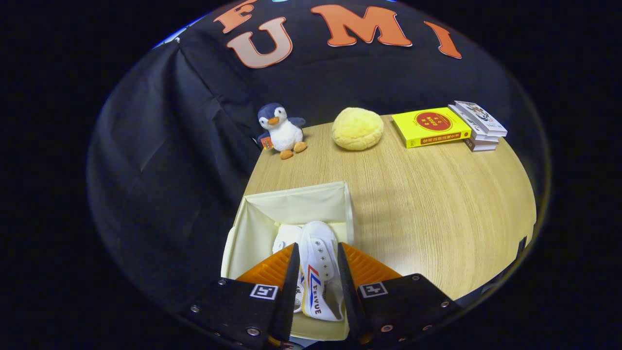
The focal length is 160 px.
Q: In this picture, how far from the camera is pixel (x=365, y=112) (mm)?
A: 439 millimetres
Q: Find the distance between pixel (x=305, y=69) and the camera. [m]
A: 0.520 metres
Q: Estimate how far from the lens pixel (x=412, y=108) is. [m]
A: 0.556 metres
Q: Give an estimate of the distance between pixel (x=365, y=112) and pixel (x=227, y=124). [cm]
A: 74.9 centimetres
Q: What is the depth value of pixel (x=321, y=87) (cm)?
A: 58.7 centimetres
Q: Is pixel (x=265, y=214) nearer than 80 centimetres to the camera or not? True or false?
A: True
